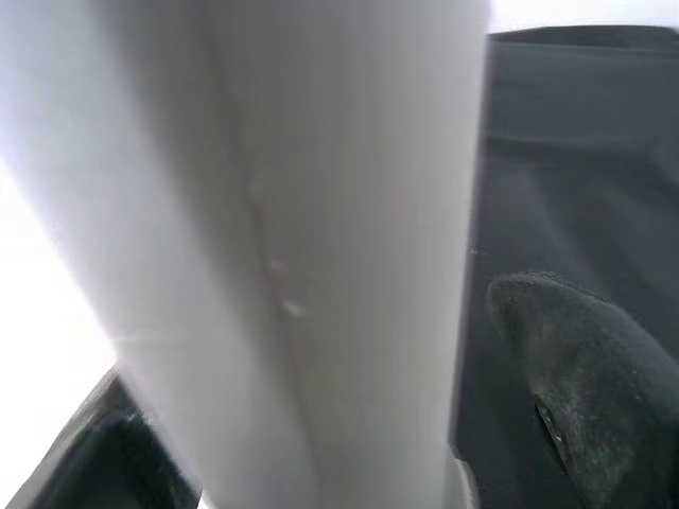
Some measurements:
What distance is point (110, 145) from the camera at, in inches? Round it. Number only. 4
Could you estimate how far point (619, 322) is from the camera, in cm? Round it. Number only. 7
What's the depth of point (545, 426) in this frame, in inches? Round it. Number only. 3
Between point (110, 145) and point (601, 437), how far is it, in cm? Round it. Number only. 12
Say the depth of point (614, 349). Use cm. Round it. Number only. 6
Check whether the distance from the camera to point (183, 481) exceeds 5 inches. no
